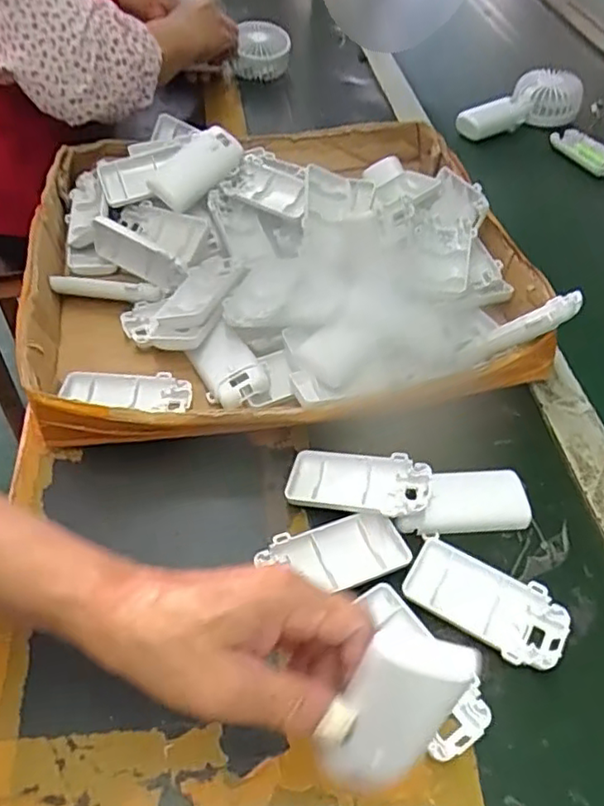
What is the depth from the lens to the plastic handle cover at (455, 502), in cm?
43.5
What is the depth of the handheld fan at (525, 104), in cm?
82.8
